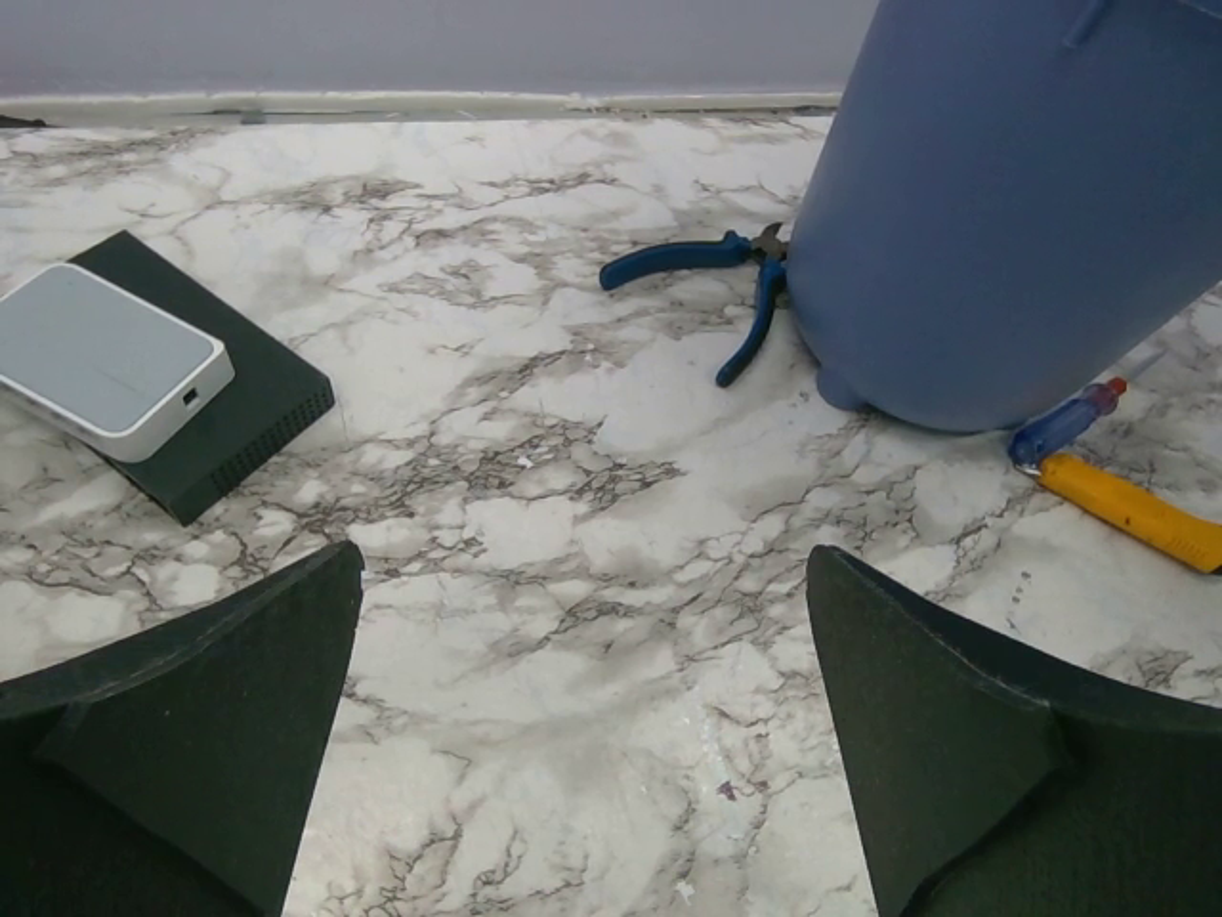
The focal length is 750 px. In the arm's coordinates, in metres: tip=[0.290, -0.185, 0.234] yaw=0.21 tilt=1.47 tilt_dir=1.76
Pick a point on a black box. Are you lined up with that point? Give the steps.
Black box: at (277, 392)
Spot straight below the gripper: (510, 784)
Offset right in the picture ≈ -0.135 m
Offset up in the picture ≈ 0.177 m
Picture right, in the arm's axes = (cos(yaw), sin(yaw)) = (cos(0.21), sin(0.21)) = (0.978, 0.208)
Picture up, in the arm's axes = (-sin(yaw), cos(yaw)) = (-0.208, 0.978)
Move = offset right * picture right + offset up * picture up = -0.135 * (0.978, 0.208) + 0.177 * (-0.208, 0.978) = (-0.169, 0.145) m
Target = tip + move = (0.290, -0.185) + (-0.169, 0.145) = (0.121, -0.040) m
Length of the move = sqrt((-0.169)^2 + 0.145^2) = 0.223 m
Lined up (within 0.02 m)? 0.223 >= 0.02, so no
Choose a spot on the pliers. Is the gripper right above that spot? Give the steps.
Pliers: at (736, 249)
Spot straight below the gripper: (510, 784)
Offset right in the picture ≈ 0.125 m
Offset up in the picture ≈ 0.340 m
Picture right, in the arm's axes = (cos(yaw), sin(yaw)) = (cos(0.21), sin(0.21)) = (0.978, 0.208)
Picture up, in the arm's axes = (-sin(yaw), cos(yaw)) = (-0.208, 0.978)
Move = offset right * picture right + offset up * picture up = 0.125 * (0.978, 0.208) + 0.340 * (-0.208, 0.978) = (0.052, 0.359) m
Target = tip + move = (0.290, -0.185) + (0.052, 0.359) = (0.342, 0.174) m
Length of the move = sqrt(0.052^2 + 0.359^2) = 0.363 m
Lined up (within 0.02 m)? 0.363 >= 0.02, so no
